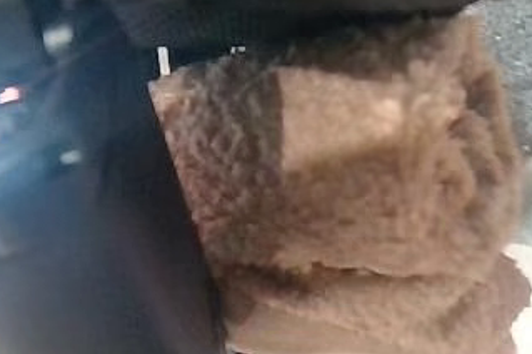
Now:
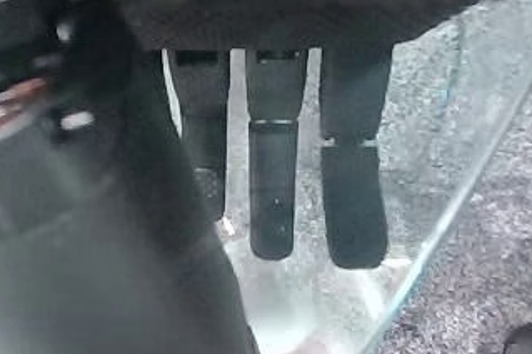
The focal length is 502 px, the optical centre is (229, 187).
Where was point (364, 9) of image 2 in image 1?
on the gripper
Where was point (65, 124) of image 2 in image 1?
moved
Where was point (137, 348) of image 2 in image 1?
moved
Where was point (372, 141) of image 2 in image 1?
moved
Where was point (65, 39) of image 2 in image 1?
on the gripper
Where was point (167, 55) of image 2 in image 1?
on the gripper
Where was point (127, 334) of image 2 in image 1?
moved
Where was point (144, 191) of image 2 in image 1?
on the gripper
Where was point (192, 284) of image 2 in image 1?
on the gripper
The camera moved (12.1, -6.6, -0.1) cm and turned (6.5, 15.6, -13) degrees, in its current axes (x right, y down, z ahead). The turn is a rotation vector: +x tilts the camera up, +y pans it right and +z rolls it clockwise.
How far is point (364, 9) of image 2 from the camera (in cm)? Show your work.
Same point in image 1: it moves with the camera, so can't triangulate
Depth by eye: about 6.7 cm
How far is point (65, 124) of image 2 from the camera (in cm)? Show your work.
Same point in image 1: it moved, so can't triangulate
Depth by eye: about 6.0 cm
